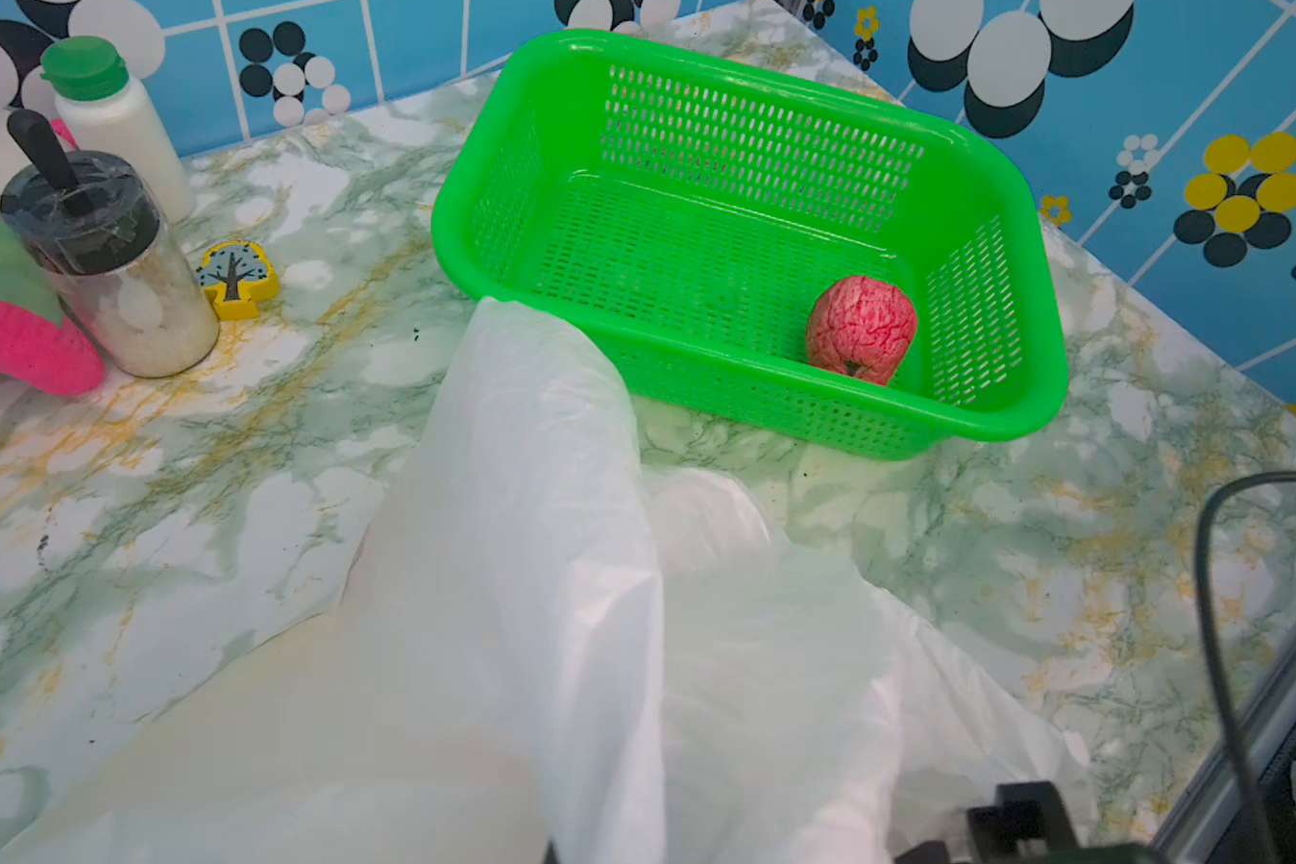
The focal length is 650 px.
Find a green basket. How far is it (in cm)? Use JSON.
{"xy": [671, 192], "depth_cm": 54.4}
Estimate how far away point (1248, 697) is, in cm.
38.7
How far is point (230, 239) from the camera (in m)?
0.47
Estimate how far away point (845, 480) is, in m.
0.43
